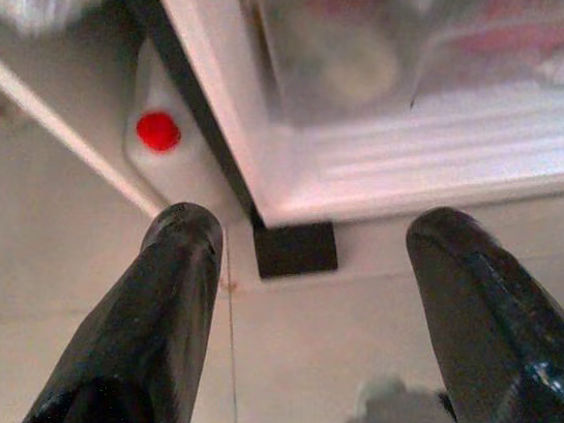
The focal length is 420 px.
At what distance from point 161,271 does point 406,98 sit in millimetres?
474

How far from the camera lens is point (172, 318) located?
65 mm

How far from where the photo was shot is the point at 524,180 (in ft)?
1.564

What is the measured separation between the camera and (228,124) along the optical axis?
0.337 meters

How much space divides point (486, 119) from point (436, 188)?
117 mm

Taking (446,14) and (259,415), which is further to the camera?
(259,415)

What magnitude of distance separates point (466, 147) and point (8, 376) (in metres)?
0.664

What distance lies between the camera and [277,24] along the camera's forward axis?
37.9cm

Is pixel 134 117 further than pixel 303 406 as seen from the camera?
No

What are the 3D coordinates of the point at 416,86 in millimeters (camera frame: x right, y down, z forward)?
(154, -144, 475)

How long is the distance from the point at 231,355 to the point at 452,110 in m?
0.422

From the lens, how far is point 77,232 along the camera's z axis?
0.631 m

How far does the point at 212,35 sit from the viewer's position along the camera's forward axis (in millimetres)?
269

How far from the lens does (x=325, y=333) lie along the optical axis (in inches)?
21.83

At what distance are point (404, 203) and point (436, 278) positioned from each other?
406 mm

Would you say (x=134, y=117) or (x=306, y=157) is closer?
(x=134, y=117)

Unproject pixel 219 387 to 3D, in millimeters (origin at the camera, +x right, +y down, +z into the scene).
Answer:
(-80, 227, 544)

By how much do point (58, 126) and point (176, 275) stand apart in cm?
31.3

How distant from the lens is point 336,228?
0.597 m

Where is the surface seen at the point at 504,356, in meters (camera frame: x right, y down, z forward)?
(0.032, 0.021, 0.060)

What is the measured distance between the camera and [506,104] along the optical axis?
50.9 cm
